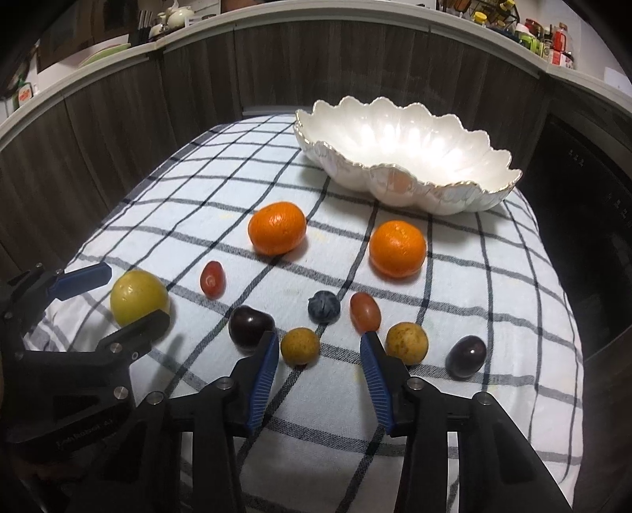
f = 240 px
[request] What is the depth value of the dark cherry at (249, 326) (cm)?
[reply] about 13 cm
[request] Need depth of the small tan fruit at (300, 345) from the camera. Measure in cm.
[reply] about 13 cm
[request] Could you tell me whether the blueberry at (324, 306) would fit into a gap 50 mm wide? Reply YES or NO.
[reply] YES
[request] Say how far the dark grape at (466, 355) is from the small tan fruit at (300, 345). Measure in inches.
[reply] about 4 in
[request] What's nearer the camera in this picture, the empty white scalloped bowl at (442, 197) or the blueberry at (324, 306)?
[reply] the blueberry
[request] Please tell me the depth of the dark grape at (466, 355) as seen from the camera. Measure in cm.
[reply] about 12 cm
